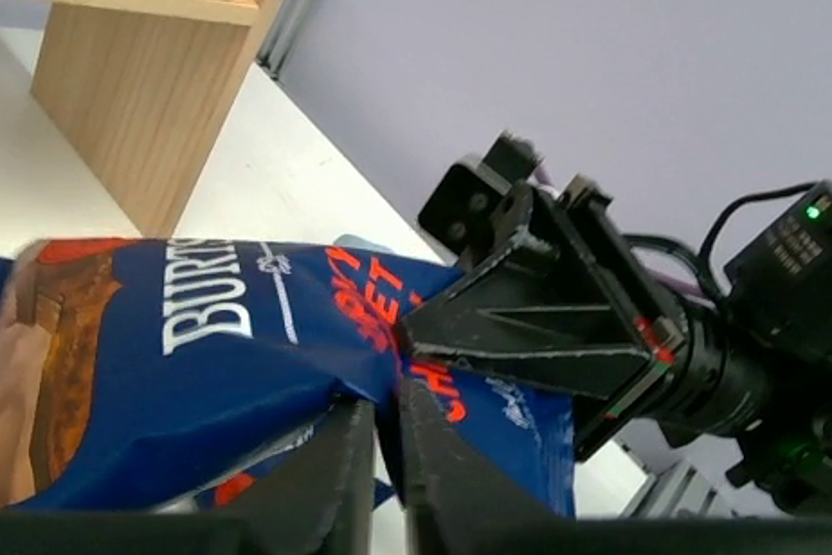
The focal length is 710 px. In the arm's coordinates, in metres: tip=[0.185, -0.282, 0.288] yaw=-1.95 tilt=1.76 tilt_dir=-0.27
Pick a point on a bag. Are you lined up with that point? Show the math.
Bag: pixel (89, 373)
Going straight down, the gripper lands: below the picture
Offset right in the picture ~ -0.058 m
Offset up in the picture ~ -0.001 m
Picture right, in the arm's axes = (cos(yaw), sin(yaw)) = (cos(-1.95), sin(-1.95)) = (-0.370, -0.929)
Picture up, in the arm's axes = (-sin(yaw), cos(yaw)) = (0.929, -0.370)
Move = offset right * picture right + offset up * picture up = -0.058 * (-0.370, -0.929) + (-0.001) * (0.929, -0.370) = (0.021, 0.054) m
New position = tip + move = (0.185, -0.282) + (0.021, 0.054) = (0.206, -0.228) m
Length of the move = sqrt(0.021**2 + 0.054**2) = 0.058 m
Lined up (within 0.02 m)? 0.058 >= 0.02, so no
